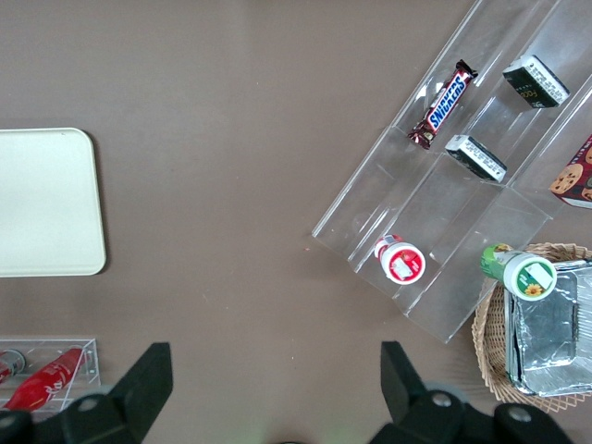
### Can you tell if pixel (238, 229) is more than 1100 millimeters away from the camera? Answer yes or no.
No.

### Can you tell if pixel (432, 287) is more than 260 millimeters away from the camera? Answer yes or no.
Yes.

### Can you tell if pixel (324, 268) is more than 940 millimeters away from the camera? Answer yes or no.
No.

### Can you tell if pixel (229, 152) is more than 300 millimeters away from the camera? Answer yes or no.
Yes.

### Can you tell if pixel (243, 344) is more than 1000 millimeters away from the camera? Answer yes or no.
No.

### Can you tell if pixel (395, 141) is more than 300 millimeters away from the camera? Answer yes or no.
Yes.

